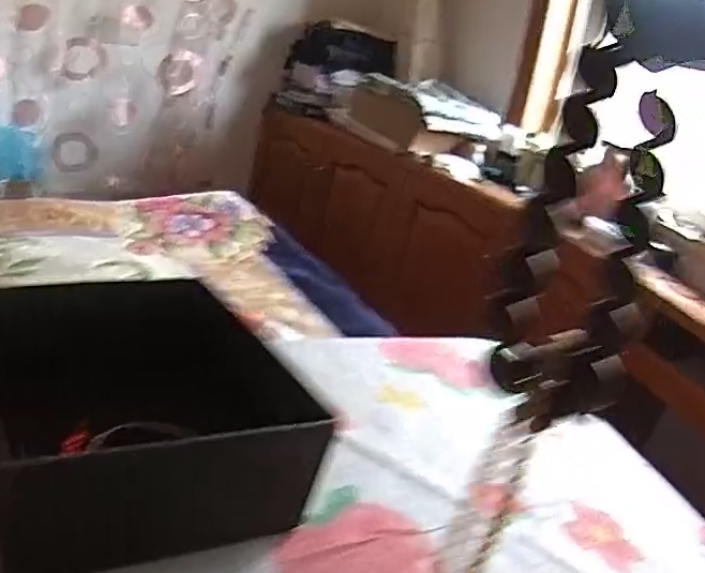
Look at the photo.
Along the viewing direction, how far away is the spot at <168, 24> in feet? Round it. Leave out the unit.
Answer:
6
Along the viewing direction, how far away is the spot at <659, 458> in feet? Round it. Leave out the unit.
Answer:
5
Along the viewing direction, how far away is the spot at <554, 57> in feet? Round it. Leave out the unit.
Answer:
7
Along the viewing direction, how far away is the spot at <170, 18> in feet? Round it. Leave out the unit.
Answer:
6
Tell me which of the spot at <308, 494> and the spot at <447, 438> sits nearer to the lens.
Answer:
spot at <308, 494>
